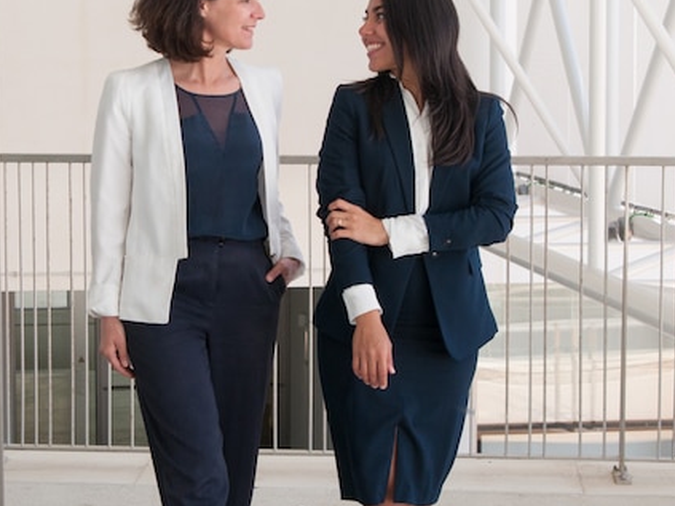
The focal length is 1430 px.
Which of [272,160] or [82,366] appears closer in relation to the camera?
[272,160]

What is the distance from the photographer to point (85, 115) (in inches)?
503

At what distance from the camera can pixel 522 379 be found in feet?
53.0

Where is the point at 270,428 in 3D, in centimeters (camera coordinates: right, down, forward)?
(-70, 184, 1503)

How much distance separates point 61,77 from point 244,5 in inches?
394

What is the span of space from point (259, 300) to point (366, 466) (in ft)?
1.38

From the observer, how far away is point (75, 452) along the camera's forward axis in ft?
19.1

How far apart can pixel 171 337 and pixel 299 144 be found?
33.6 ft

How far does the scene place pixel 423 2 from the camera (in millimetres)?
2890

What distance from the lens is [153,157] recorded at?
118 inches

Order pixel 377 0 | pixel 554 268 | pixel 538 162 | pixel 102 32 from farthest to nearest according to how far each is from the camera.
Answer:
pixel 102 32 → pixel 554 268 → pixel 538 162 → pixel 377 0

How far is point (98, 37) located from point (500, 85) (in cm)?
415

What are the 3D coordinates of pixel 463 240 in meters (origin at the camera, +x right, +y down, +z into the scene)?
(0.26, -0.03, 2.94)

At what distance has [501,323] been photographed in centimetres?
1557

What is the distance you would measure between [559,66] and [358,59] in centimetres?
336

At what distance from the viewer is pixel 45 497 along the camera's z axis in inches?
206

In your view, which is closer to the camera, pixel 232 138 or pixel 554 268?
pixel 232 138

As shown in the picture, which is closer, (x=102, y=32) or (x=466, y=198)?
(x=466, y=198)

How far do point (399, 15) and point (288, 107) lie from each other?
10232 mm

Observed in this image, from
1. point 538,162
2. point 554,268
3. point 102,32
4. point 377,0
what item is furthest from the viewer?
point 102,32

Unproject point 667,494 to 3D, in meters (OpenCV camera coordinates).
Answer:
(1.23, 0.89, 5.32)

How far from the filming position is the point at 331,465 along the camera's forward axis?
567cm

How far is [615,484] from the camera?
5.45 meters
